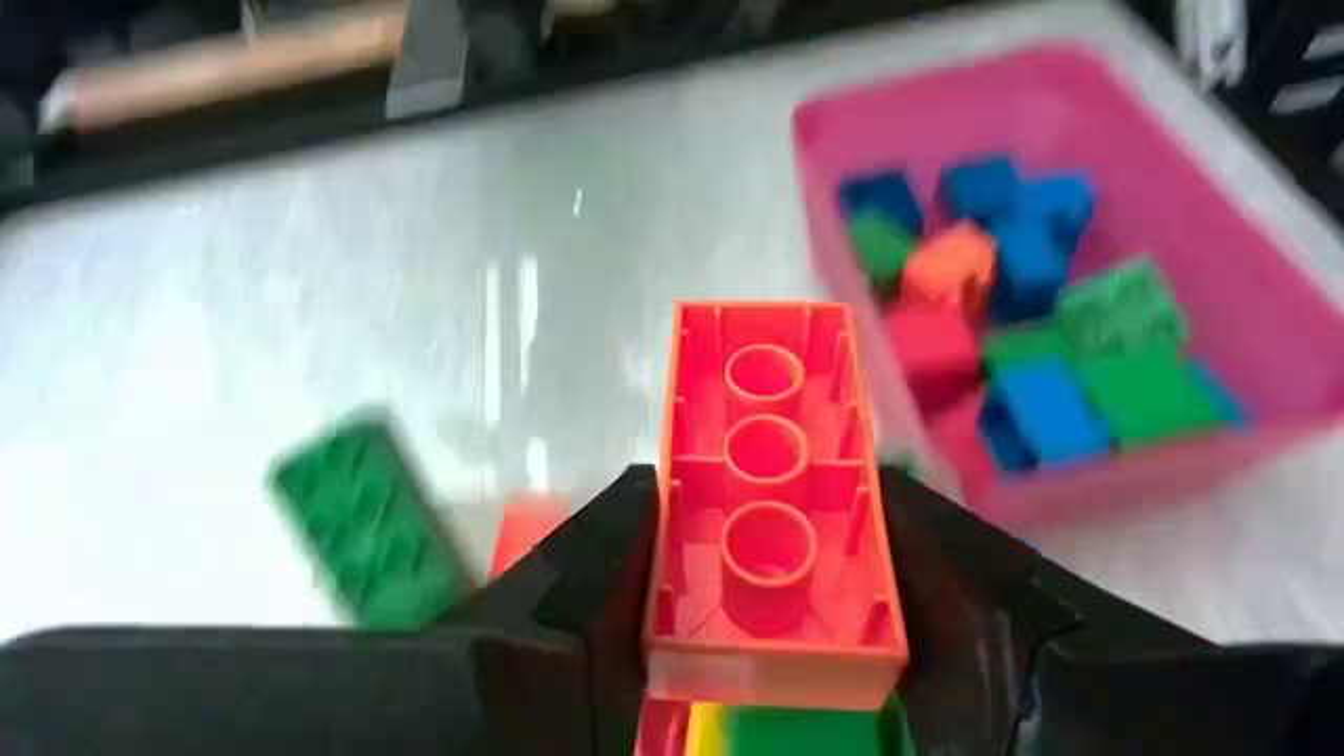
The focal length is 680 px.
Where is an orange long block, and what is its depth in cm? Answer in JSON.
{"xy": [771, 605], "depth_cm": 8.8}
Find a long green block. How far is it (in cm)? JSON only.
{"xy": [358, 505], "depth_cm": 18.2}
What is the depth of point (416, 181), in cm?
40.4
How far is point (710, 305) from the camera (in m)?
0.127
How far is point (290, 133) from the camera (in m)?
0.431
